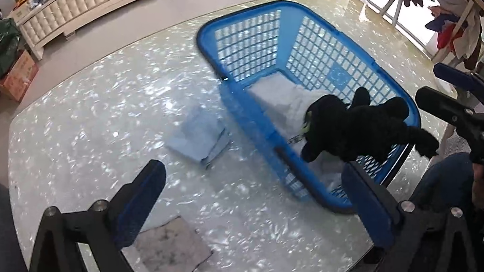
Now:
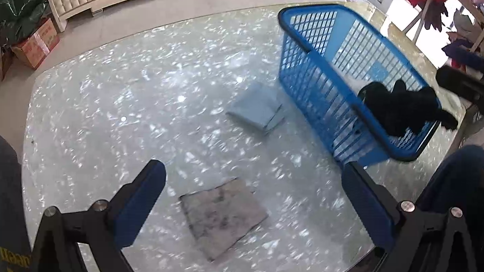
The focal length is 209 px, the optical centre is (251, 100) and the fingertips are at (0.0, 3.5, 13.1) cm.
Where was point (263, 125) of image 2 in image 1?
[200, 159]
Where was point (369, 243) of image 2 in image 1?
[334, 271]
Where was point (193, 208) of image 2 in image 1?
[143, 246]
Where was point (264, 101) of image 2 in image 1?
[204, 128]
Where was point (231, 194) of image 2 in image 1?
[174, 233]
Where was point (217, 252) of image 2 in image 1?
out of view
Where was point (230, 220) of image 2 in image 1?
[177, 257]
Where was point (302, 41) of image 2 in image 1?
[217, 66]
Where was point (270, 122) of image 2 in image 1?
[212, 152]
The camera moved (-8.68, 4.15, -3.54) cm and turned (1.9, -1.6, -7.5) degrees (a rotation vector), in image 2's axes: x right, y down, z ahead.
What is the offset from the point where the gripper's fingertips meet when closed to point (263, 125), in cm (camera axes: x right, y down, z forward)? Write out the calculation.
Match in image 1: (200, 159)
Lens distortion: small
With the camera's turn undone = (200, 159) rotated by (-1.9, 1.6, 7.5) degrees = (198, 159)
Parallax in x = 198 - 263 = -65 px
Pixels from centre = 198 - 251 = -53 px
Depth = (focal length * move right - pixels from centre * move ahead) / parallax = (209 * (-8.68) - (-53) * (-3.54)) / (-65) = (-1814.12 - 187.62) / (-65) = -2001.74 / (-65) = 30.8 cm
Right of the camera: about 1.7 cm
Down from the camera: about 3.9 cm
Offset = (right, down, depth) - fingertips = (1.7, 3.9, 30.8) - (0.0, 3.5, 13.1) = (1.7, 0.4, 17.7) cm
Would closing now pinch that exact spot? no
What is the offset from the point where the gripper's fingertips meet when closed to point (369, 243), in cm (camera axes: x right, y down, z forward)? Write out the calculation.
Match in image 1: (334, 271)
Lens distortion: too large to triangulate
Depth by eye: about 21.9 cm
Right of the camera: about 17.6 cm
Down from the camera: about 21.5 cm
Offset = (right, down, depth) - fingertips = (17.6, 21.5, 21.9) - (0.0, 3.5, 13.1) = (17.6, 18.0, 8.8) cm
Would closing now pinch that exact spot? no
